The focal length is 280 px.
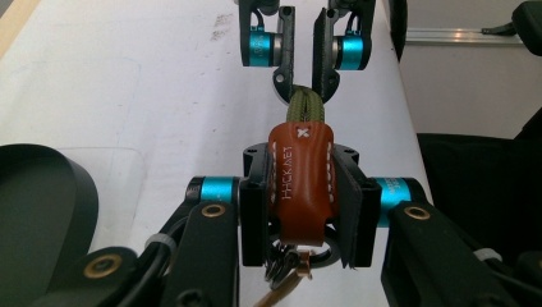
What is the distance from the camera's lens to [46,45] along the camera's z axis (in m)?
0.374

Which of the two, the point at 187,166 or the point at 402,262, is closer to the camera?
the point at 402,262

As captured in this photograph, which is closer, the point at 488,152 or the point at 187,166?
the point at 187,166

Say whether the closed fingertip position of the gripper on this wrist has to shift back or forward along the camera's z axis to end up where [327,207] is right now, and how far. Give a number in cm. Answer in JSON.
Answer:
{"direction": "back", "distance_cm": 2.9}

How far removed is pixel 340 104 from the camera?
29.3cm

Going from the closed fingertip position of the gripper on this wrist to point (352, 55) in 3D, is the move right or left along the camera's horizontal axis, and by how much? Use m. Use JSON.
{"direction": "right", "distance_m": 0.026}

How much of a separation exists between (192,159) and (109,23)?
26.3 centimetres

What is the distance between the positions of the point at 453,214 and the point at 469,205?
25 millimetres

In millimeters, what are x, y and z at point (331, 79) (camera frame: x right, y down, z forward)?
(28, -34, 127)

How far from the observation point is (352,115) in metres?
0.285

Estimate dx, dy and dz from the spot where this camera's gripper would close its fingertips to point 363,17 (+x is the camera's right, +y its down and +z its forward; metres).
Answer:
(0.031, -0.068, 0.009)

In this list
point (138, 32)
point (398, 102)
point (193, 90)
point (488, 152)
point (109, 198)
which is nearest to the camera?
point (109, 198)

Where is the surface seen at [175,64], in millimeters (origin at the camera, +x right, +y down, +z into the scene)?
(-117, -109, 338)

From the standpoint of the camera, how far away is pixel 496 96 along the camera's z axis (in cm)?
105.8

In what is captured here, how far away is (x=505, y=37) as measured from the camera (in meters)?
1.197

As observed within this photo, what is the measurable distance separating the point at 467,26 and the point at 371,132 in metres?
1.368

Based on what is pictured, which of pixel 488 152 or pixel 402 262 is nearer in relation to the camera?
pixel 402 262

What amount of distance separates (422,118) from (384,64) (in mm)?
850

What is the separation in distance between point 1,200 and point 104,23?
258mm

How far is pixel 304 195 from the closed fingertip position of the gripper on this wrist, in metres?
0.029

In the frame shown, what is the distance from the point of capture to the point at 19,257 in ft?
0.797

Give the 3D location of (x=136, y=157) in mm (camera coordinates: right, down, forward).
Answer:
(-137, 4, 281)

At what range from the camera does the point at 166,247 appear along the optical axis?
0.210 ft

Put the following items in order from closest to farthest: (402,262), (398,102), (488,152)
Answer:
1. (402,262)
2. (398,102)
3. (488,152)

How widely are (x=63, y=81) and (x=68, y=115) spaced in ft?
0.194

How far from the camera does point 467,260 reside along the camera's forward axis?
5.4 centimetres

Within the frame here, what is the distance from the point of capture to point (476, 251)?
61 mm
